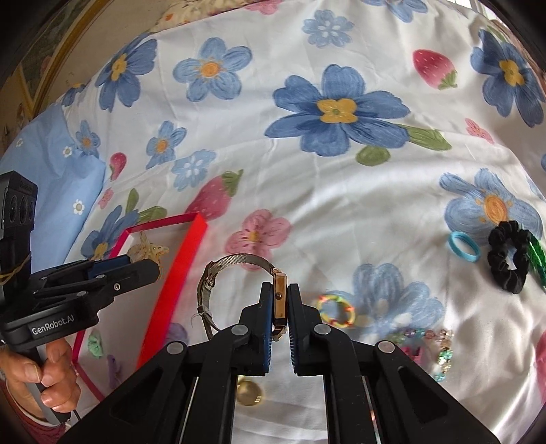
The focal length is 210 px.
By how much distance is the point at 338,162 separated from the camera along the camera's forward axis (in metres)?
0.27

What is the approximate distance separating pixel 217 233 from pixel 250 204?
58 millimetres

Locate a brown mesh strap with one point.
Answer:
[239, 294]

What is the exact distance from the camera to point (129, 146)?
485 millimetres

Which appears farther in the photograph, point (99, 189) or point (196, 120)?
point (99, 189)

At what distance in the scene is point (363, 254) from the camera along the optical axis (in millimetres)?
182

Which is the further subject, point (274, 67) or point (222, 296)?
point (274, 67)

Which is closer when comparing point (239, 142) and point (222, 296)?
point (222, 296)

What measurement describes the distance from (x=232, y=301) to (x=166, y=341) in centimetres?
9.3

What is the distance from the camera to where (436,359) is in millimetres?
103

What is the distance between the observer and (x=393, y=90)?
318 millimetres

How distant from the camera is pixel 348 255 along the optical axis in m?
0.19

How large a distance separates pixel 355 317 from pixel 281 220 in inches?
5.33

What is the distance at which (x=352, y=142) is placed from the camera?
0.30m

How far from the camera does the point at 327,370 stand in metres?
0.07

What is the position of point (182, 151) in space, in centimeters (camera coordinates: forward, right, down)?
(43.8, -22.6, -19.8)

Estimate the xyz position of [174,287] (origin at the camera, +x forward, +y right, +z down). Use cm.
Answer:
(21.5, -11.7, 6.0)

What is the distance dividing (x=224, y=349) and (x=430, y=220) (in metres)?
0.21
